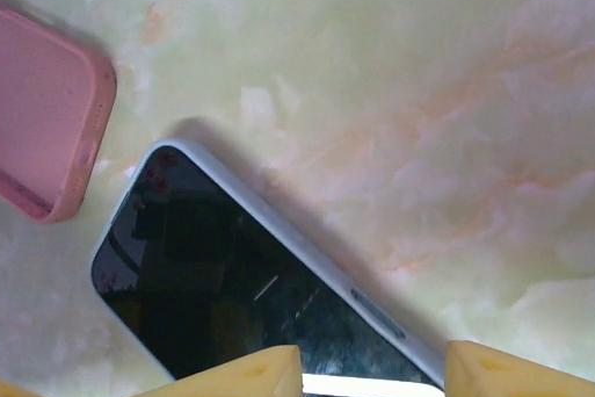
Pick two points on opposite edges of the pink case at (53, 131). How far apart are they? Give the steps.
True size: about 7.7 cm
Endpoints: (53, 31), (53, 221)
Size in pixels = 221 - 31 = 190 px
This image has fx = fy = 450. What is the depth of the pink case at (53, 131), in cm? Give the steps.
Distance = focal length * true size / size in pixels = 450 * 7.7 / 190 = 18.2 cm
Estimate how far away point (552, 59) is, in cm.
12.4
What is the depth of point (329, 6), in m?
0.145
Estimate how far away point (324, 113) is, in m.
0.148
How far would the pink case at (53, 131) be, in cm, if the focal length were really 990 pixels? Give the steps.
Distance = focal length * true size / size in pixels = 990 * 7.7 / 190 = 40.1 cm
